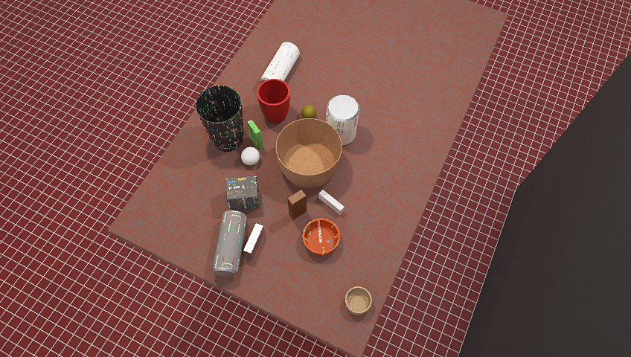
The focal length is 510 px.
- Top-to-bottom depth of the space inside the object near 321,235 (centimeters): 2.2
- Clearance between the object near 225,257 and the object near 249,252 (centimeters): 0.5
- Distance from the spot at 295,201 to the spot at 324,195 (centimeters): 9.7
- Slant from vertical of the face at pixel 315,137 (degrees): 13
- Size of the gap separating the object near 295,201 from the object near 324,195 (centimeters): 4.2
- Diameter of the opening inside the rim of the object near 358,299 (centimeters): 4.9
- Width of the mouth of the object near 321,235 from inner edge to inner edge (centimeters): 7.3
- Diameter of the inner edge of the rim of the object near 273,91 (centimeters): 6.8
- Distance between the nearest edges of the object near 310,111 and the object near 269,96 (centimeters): 3.1
